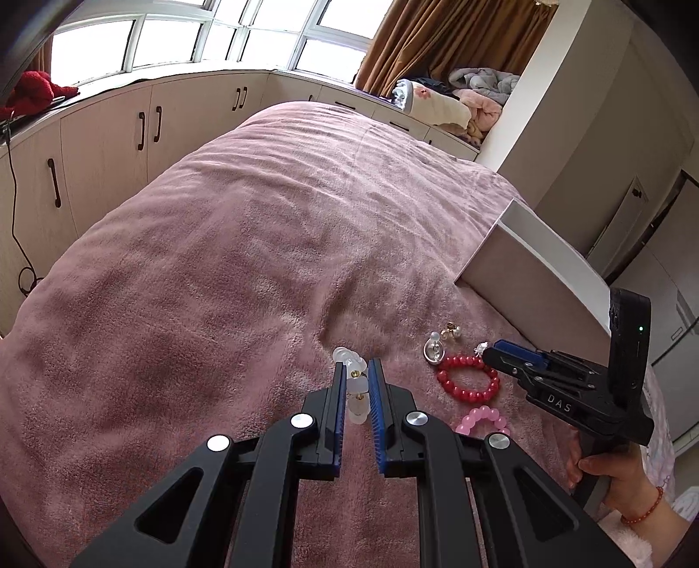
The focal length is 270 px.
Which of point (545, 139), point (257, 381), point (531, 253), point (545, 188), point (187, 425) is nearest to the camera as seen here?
point (187, 425)

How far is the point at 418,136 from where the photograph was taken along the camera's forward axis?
1420mm

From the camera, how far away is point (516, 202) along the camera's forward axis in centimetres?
35.6

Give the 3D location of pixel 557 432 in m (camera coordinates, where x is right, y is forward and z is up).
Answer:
(0.242, 0.219, -0.154)

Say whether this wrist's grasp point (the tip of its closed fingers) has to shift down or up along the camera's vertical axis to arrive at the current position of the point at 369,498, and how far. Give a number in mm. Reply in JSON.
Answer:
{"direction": "down", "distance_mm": 86}

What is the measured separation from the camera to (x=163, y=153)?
67.1 cm

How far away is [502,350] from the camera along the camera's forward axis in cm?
21.6

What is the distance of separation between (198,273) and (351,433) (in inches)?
6.28

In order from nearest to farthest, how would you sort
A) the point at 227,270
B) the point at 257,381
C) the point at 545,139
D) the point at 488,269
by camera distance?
the point at 257,381, the point at 227,270, the point at 488,269, the point at 545,139

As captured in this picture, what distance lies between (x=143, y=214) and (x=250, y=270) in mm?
135

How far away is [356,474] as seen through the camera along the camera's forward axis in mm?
141

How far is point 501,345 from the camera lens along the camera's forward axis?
0.235 meters

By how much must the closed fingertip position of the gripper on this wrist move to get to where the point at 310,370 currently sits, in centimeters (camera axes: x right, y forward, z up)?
(-2.8, 4.4, -1.1)

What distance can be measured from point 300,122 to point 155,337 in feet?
1.776

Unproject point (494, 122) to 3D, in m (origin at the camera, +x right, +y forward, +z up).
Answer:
(0.927, 1.281, 1.174)

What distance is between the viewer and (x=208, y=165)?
27.3 cm

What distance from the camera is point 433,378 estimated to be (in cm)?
21.6

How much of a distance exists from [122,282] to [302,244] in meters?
0.163

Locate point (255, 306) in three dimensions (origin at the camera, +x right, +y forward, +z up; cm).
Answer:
(-7.0, 18.5, -0.3)

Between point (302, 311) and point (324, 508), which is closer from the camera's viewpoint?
point (324, 508)

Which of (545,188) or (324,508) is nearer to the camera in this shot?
(324,508)

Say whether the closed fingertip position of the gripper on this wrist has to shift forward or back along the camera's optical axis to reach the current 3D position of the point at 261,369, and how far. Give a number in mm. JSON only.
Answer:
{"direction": "forward", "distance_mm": 28}

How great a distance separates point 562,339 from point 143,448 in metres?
0.418

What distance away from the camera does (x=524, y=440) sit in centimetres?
20.0

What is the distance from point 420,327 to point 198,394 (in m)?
0.191

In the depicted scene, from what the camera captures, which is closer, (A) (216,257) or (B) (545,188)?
(A) (216,257)

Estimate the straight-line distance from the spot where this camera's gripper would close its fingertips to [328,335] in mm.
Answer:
71
